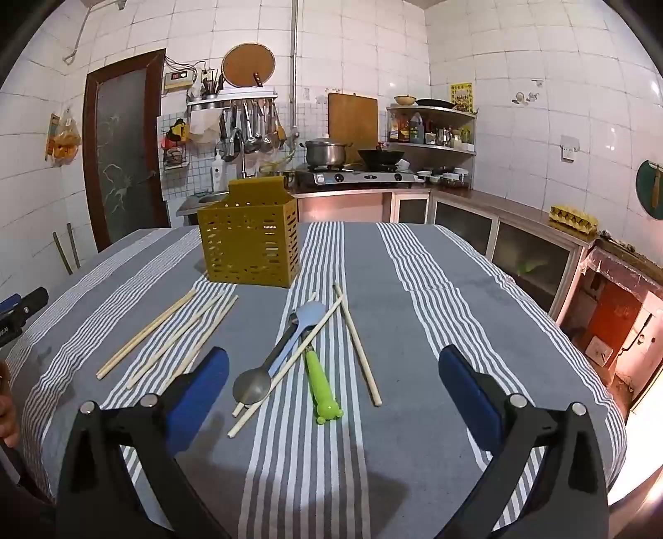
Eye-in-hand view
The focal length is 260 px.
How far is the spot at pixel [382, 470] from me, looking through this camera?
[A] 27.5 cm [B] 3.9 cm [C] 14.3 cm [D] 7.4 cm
C
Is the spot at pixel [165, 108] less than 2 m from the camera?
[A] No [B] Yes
B
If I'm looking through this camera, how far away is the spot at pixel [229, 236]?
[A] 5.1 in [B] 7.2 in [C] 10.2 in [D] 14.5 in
D
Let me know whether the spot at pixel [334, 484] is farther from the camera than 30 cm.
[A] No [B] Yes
A
